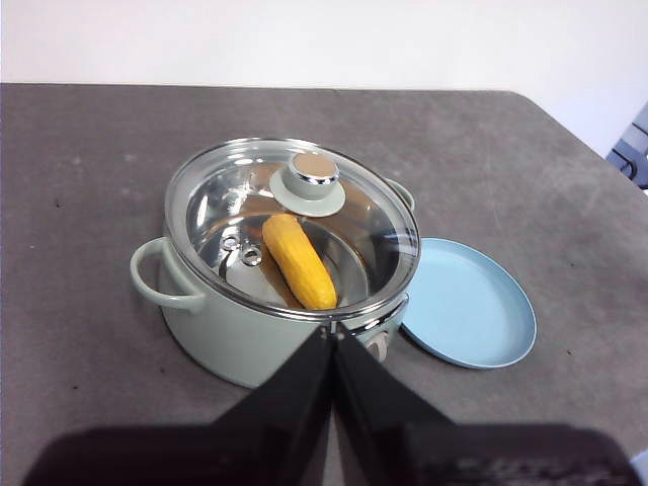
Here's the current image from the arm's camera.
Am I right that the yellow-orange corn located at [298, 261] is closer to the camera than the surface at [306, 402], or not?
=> no
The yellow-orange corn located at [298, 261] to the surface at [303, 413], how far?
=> Around 373 millimeters.
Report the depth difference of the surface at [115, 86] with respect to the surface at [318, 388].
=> Looks like 655 millimeters.
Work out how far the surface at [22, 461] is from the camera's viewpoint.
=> Depth: 356 millimeters.
